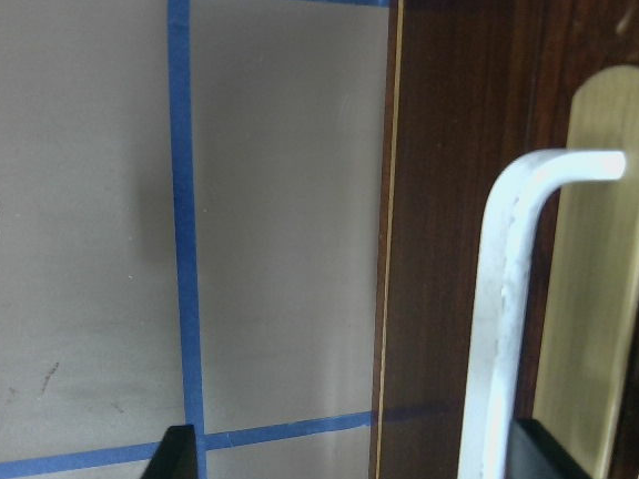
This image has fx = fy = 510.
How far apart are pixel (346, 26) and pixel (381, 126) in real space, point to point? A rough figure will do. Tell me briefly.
roughly 53 mm
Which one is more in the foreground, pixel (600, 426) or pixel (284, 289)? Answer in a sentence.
Pixel (600, 426) is in front.
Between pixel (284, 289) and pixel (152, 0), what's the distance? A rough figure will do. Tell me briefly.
154 mm
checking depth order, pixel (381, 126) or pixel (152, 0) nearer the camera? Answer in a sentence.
Pixel (152, 0) is closer.
